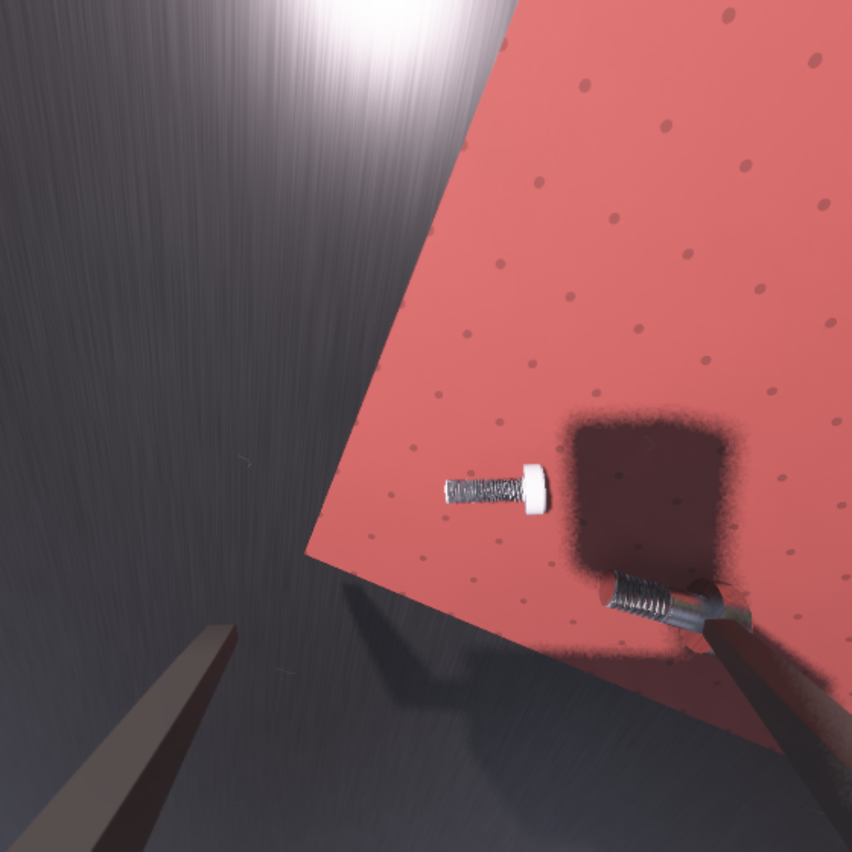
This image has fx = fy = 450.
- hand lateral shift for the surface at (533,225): right 17 millimeters
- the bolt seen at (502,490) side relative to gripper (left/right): right
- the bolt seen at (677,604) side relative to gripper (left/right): right
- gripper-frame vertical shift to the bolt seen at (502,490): up 17 millimeters
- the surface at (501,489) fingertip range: 43 millimeters
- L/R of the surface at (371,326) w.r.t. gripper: left
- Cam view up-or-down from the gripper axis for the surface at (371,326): up
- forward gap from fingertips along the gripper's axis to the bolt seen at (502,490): 37 millimeters
